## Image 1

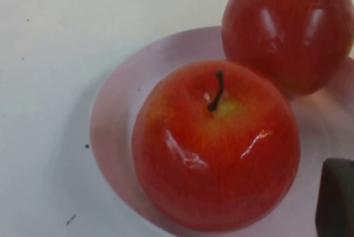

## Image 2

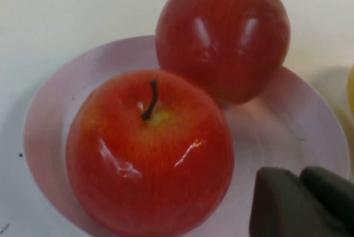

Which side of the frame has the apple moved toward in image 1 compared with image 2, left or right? right
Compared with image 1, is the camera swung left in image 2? no
